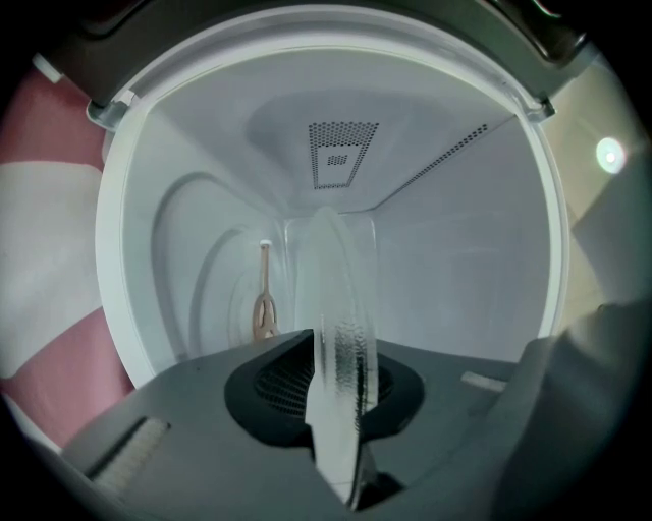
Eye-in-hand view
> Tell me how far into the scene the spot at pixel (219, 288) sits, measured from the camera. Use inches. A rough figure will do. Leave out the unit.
4
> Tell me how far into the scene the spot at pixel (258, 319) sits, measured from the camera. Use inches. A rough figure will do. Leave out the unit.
6
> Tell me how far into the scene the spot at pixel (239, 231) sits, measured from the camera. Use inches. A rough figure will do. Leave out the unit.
5
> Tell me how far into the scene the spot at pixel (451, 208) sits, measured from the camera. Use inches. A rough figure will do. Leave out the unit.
4
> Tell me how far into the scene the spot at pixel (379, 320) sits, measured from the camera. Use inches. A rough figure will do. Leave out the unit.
12
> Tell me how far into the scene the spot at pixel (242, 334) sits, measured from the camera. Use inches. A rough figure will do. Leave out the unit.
5
